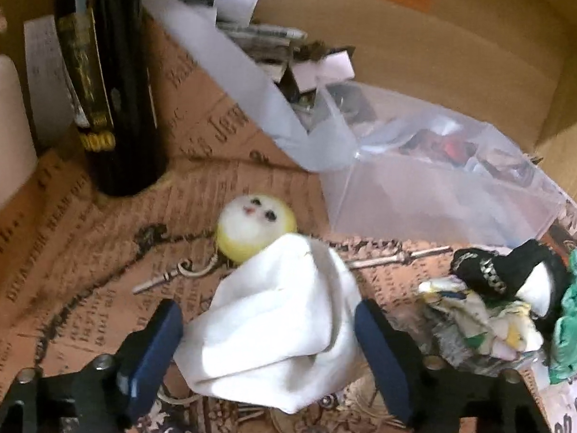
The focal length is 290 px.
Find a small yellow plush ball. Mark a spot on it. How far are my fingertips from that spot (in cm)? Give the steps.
Where the fingertips would meet: pixel (268, 304), depth ≈ 13.1 cm
Small yellow plush ball: pixel (258, 225), depth ≈ 16.1 cm
Forward = object depth - fingertip depth = 16.1 - 13.1 = 3.0 cm
Right of the fingertips ≈ -0.6 cm
Down from the fingertips ≈ -3.7 cm
Straight-line distance = √(forward² + right² + down²) = √(3.0² + (-0.6)² + (-3.7)²) = 4.8 cm
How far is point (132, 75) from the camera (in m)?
0.183
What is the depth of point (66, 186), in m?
0.215
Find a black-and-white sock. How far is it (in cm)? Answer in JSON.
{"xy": [516, 273], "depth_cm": 11.4}
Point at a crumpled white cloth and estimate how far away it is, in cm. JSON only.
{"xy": [277, 325], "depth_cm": 9.9}
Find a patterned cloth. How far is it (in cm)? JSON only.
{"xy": [478, 325], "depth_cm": 11.7}
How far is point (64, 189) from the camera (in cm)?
21.3
